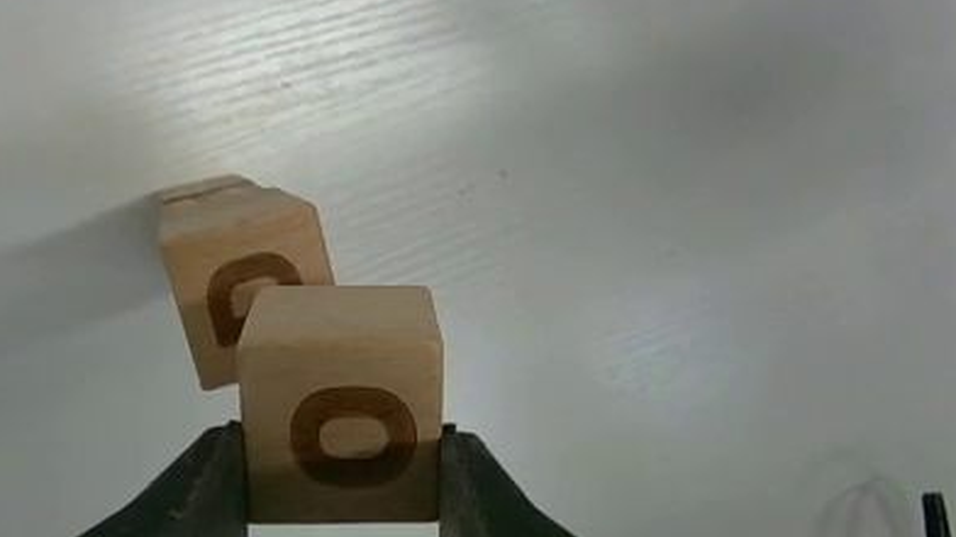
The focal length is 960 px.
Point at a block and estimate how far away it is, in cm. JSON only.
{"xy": [337, 362], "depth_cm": 13.7}
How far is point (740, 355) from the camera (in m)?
0.417
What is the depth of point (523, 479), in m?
0.402
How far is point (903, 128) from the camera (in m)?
0.415
